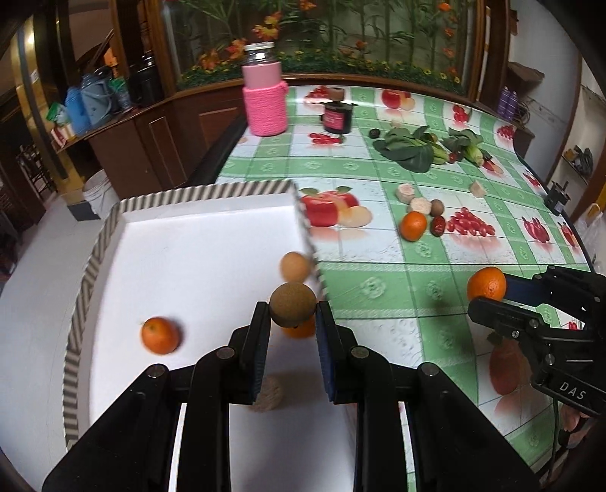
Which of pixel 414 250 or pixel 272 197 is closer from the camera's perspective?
pixel 414 250

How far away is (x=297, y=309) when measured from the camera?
0.110 meters

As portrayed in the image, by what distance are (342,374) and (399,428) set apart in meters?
0.031

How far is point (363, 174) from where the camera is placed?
0.318m

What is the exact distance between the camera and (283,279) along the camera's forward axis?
209 millimetres

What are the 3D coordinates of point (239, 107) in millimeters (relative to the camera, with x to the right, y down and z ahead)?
(-282, -756, 1067)

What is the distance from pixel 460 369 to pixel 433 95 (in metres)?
1.376

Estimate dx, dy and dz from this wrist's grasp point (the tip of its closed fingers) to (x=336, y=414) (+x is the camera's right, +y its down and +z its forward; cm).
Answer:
(3.2, 8.5, 0.4)

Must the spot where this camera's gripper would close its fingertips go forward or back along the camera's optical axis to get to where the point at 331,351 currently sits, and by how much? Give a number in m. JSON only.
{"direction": "back", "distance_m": 0.051}

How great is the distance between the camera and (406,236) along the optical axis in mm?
230

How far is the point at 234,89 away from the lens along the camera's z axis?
0.985 m

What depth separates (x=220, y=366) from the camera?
0.231 feet

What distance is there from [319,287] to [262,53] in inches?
15.19

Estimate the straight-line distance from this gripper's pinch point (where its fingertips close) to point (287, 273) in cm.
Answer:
6.9

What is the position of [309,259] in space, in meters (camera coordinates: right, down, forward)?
(0.015, 0.010, 0.202)

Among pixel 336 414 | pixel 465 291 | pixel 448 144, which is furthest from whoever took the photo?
pixel 448 144

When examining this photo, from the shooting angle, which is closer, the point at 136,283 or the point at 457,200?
the point at 136,283

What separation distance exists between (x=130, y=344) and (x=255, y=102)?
40.3 centimetres

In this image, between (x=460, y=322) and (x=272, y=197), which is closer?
(x=460, y=322)

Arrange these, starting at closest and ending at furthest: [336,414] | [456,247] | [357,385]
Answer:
[357,385] < [336,414] < [456,247]

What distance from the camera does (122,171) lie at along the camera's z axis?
113.8 cm

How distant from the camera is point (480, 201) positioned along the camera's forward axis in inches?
10.96

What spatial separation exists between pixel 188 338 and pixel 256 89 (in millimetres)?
391

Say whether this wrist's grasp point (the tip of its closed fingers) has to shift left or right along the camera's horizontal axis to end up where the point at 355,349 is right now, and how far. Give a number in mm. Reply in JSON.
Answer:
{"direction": "right", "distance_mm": 24}

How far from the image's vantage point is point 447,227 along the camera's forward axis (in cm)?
24.8

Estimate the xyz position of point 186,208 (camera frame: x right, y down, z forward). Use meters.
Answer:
(-0.123, -0.047, 0.251)

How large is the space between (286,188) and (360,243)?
101 mm
